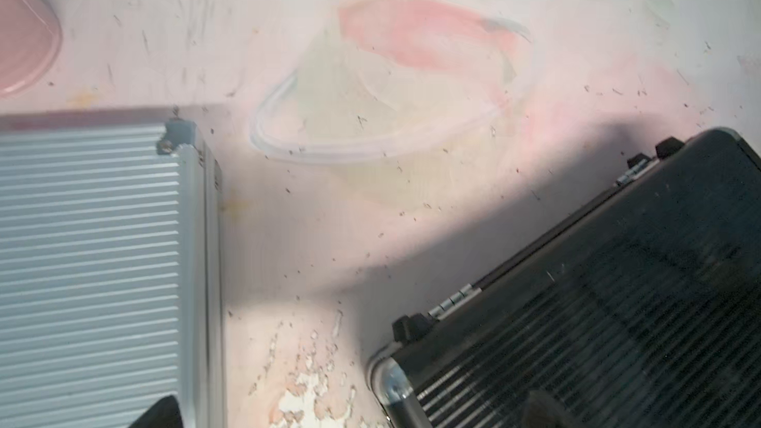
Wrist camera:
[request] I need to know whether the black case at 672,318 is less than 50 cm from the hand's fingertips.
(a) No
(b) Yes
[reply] (b) Yes
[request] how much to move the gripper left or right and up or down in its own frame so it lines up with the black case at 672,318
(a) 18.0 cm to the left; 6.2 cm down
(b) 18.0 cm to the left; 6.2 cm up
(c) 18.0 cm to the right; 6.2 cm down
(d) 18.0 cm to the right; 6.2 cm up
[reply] (c) 18.0 cm to the right; 6.2 cm down
